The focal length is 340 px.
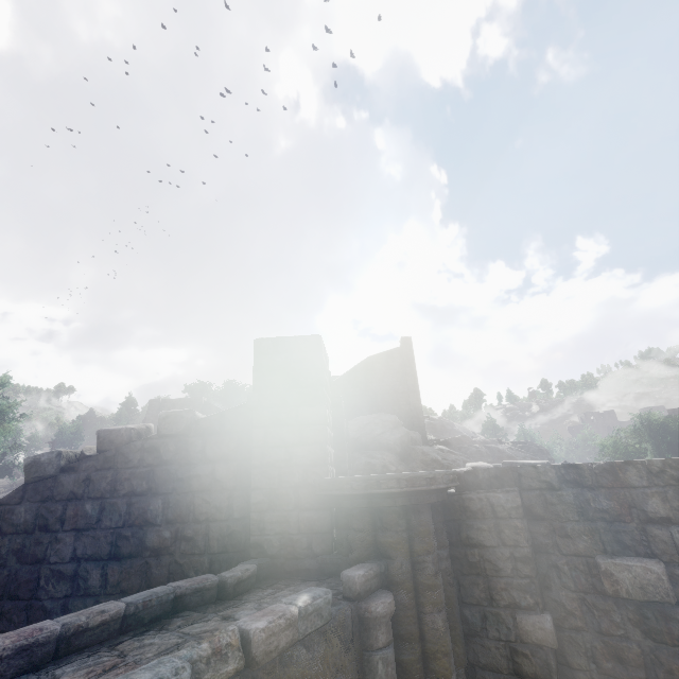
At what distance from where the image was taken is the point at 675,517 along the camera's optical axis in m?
4.15

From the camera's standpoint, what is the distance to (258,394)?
6.12m

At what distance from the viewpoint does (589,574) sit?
14.6 feet

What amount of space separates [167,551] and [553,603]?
19.1ft

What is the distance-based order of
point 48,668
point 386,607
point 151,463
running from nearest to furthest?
1. point 48,668
2. point 386,607
3. point 151,463

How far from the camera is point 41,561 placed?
5695mm

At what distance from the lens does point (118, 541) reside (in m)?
5.72

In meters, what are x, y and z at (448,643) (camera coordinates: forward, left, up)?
(4.41, -1.41, -3.95)

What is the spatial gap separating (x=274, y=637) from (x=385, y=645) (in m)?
1.74

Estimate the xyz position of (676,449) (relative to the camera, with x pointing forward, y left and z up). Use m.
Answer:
(27.52, -27.30, -8.90)

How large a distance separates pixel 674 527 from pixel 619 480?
26.1 inches

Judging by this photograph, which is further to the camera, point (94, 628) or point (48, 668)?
point (94, 628)

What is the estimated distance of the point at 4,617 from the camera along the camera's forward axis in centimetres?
545

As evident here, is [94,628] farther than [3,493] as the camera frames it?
No

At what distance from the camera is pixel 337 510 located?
536 centimetres

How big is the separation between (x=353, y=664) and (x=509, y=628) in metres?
2.33

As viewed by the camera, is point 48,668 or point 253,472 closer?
point 48,668

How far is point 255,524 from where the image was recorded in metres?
5.41

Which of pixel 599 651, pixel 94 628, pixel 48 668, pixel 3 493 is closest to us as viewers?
pixel 48 668

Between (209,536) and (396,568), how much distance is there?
3.13 metres

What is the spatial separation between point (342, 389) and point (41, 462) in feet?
111

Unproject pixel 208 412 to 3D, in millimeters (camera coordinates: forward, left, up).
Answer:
(38062, 14690, -8148)

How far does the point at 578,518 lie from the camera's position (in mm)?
4684
